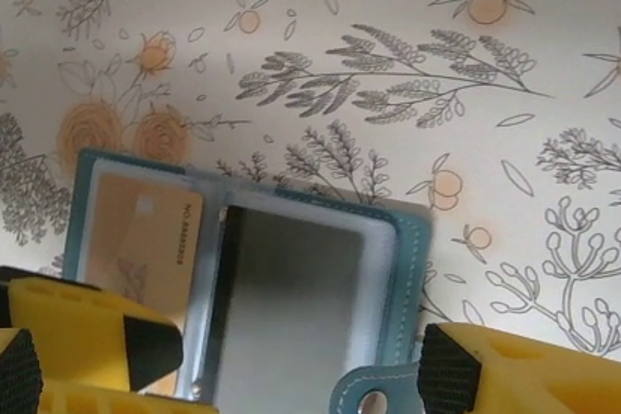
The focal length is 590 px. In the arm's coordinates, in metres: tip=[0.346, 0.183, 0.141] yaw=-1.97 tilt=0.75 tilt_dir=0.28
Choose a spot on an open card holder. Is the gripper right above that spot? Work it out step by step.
Open card holder: at (302, 288)
Where the gripper would land: (407, 271)
Error right in the picture ≈ -0.036 m
Error up in the picture ≈ -0.008 m
Picture right, in the arm's axes = (cos(yaw), sin(yaw)) = (cos(-1.97), sin(-1.97)) = (-0.389, -0.921)
Picture up, in the arm's axes = (-sin(yaw), cos(yaw)) = (0.921, -0.389)
Move = error right × picture right + error up × picture up = -0.036 × (-0.389, -0.921) + (-0.008) × (0.921, -0.389) = (0.007, 0.036) m
Target = tip + move = (0.346, 0.183) + (0.007, 0.036) = (0.353, 0.219) m
Length of the move = √(0.007² + 0.036²) = 0.037 m
Lined up (within 0.02 m)? 0.037 ≥ 0.02, so no
